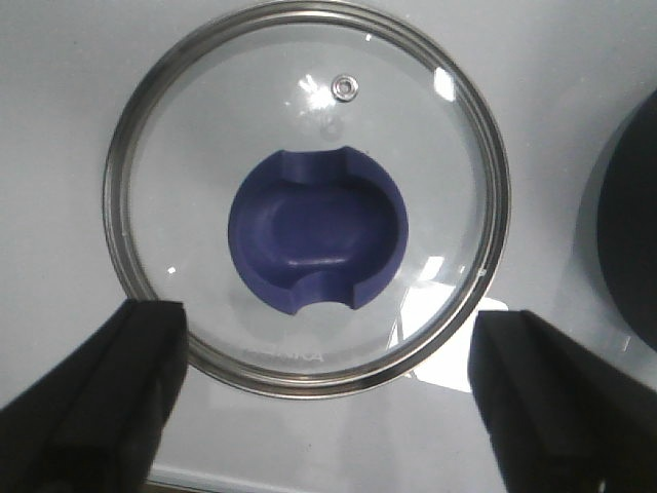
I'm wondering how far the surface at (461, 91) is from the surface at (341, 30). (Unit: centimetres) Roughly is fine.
Around 6cm.
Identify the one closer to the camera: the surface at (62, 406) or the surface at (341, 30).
The surface at (62, 406).
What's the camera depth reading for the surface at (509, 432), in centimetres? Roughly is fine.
Around 9cm.
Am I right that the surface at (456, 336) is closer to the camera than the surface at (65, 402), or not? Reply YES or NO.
NO.
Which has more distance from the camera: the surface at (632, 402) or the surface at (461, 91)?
The surface at (461, 91).
